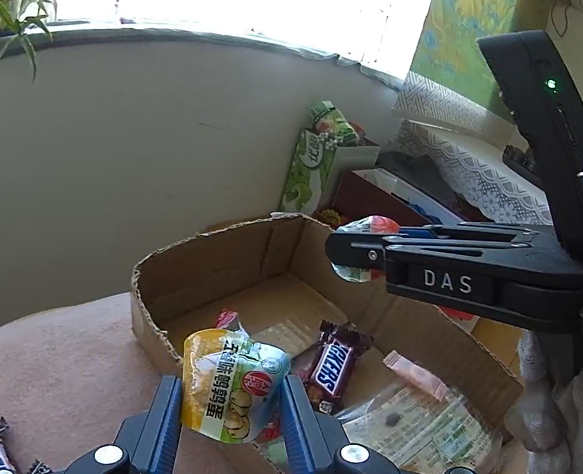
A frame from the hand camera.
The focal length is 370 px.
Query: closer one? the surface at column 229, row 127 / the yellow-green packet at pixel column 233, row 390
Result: yellow-green packet at pixel column 233, row 390
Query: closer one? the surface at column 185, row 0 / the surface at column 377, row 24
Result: surface at column 185, row 0
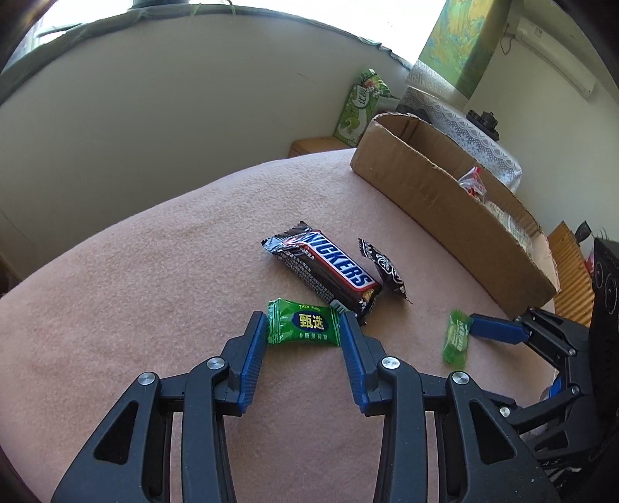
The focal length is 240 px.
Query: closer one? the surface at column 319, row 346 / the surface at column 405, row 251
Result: surface at column 319, row 346
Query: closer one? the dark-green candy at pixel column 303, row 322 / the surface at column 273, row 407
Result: surface at column 273, row 407
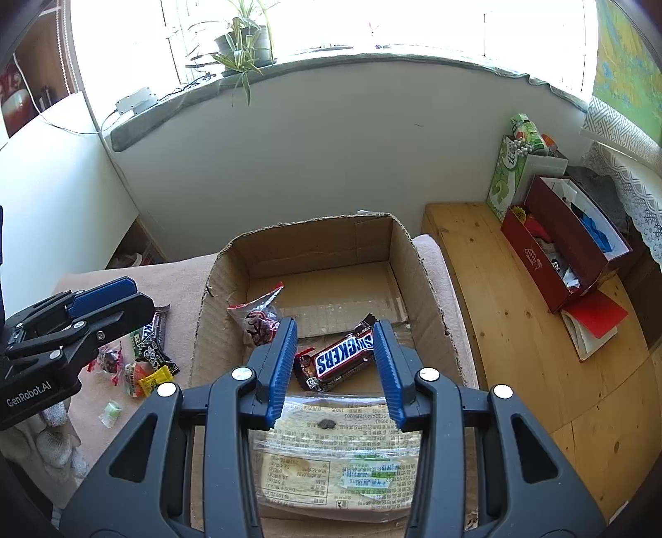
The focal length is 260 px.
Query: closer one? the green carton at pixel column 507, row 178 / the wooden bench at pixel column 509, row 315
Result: wooden bench
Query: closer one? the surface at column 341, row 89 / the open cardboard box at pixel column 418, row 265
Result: open cardboard box at pixel column 418, row 265
